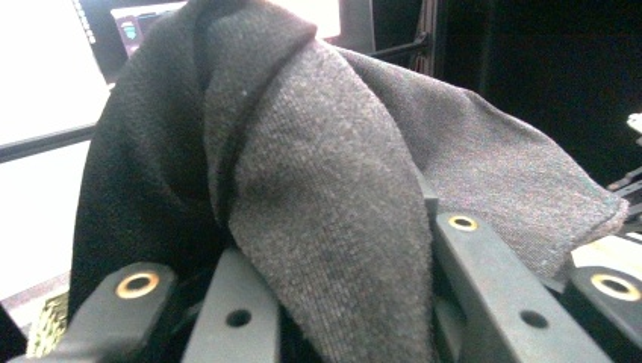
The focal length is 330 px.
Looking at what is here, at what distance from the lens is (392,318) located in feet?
0.198

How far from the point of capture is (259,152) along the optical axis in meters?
0.068

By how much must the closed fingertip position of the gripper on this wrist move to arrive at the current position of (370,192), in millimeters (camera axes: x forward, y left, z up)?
(-45, 0, 0)

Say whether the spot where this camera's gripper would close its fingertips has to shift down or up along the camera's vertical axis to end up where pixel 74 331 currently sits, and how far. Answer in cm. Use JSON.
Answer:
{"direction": "down", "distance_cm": 2.2}

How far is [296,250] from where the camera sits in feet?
0.210

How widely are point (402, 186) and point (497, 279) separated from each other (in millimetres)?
25

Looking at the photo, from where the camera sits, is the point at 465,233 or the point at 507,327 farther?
the point at 465,233

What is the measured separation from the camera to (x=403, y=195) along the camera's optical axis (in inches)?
2.81

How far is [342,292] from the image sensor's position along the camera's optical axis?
6.1 centimetres

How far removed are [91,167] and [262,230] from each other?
0.044m

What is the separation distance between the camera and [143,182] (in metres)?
0.076

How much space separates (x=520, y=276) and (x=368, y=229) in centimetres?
3.0

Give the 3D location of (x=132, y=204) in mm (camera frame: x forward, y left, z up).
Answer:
(77, 45, -5)

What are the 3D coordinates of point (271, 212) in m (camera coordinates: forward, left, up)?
(0.068, 0.010, -0.006)

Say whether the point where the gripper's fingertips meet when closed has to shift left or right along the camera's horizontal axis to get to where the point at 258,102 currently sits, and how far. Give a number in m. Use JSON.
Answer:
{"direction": "left", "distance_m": 0.023}

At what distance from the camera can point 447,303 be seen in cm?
7.1

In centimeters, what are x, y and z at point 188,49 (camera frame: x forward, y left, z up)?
(7.3, 3.0, 3.0)

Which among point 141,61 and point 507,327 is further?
point 141,61

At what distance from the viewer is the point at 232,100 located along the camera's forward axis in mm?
68

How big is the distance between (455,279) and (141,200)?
7.2 centimetres

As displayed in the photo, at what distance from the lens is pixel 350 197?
0.065 metres

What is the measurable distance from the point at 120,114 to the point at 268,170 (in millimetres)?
38

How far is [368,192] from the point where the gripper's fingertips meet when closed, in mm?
45
